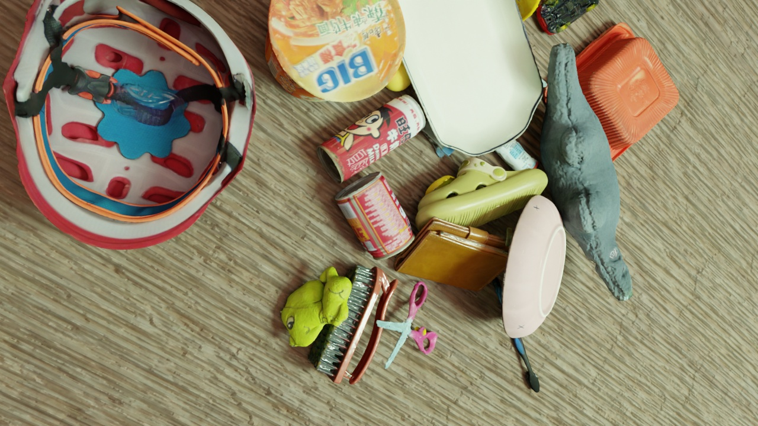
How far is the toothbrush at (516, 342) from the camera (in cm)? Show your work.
Opposite edges: (495, 278), (537, 392)
Real size across the line of sight: about 17.6 cm
Apparent size = sqrt((537 - 495)^2 + (392 - 278)^2) = 121 px
Focal length: about 540 px
Distance from the camera = focal length * real size / apparent size = 540 * 17.6 / 121 = 78.5 cm
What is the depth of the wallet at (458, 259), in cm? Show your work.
Opposite edges: (407, 247), (503, 270)
Real size across the line of sight: about 12.8 cm
Apparent size = sqrt((503 - 407)^2 + (270 - 247)^2) = 99 px
Distance from the camera = focal length * real size / apparent size = 540 * 12.8 / 99 = 69.8 cm
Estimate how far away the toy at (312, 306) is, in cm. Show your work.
Opposite edges: (285, 327), (351, 282)
Real size across the line of sight: about 9.5 cm
Apparent size = sqrt((351 - 285)^2 + (327 - 282)^2) = 80 px
Distance from the camera = focal length * real size / apparent size = 540 * 9.5 / 80 = 64.1 cm
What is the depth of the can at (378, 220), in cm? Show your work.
Opposite edges: (355, 180), (397, 254)
Real size across the line of sight: about 10.4 cm
Apparent size = sqrt((397 - 355)^2 + (254 - 180)^2) = 85 px
Distance from the camera = focal length * real size / apparent size = 540 * 10.4 / 85 = 66.1 cm
